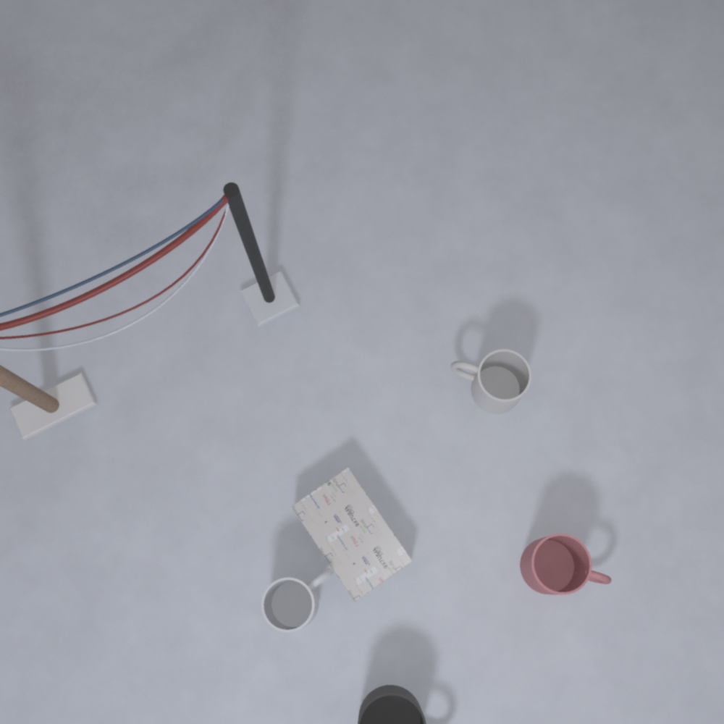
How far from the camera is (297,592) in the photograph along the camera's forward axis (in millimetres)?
1382

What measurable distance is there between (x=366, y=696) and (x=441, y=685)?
4.06 inches

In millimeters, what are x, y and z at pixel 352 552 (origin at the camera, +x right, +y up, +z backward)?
(-12, -254, -1341)

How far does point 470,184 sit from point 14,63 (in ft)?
2.425

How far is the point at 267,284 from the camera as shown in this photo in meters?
1.386

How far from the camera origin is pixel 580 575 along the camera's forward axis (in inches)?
52.41

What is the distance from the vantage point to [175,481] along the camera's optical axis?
4.667ft

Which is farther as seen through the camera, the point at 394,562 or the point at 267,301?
the point at 267,301

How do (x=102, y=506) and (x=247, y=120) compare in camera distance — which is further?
(x=247, y=120)

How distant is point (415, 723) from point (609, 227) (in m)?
0.763

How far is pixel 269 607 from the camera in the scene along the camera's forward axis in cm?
135.2

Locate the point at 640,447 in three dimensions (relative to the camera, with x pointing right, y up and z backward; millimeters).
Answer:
(395, -121, -1426)

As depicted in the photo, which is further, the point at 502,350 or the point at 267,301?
the point at 267,301

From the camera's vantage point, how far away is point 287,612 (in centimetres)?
137.6

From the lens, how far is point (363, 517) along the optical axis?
4.432ft

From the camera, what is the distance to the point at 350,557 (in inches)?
52.73

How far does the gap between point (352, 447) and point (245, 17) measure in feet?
2.313
